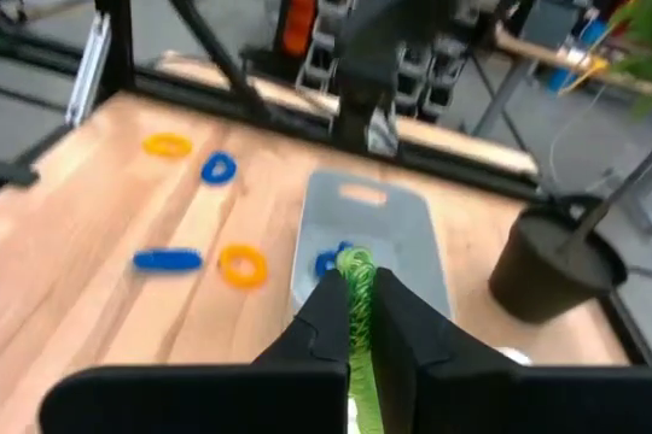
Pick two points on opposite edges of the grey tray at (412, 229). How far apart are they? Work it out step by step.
True size ≈ 15.6 cm
Edge pixels: (299, 239), (437, 246)
Size in pixels = sqrt((437 - 299)^2 + (246 - 239)^2) = 138 px
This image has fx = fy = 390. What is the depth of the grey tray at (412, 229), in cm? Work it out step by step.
Depth = focal length * true size / size in pixels = 390 * 15.6 / 138 = 44.1 cm
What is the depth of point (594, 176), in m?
2.782
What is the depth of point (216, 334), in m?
0.345
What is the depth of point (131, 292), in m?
0.355
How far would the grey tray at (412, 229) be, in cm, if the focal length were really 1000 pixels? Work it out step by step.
Depth = focal length * true size / size in pixels = 1000 * 15.6 / 138 = 113.0 cm
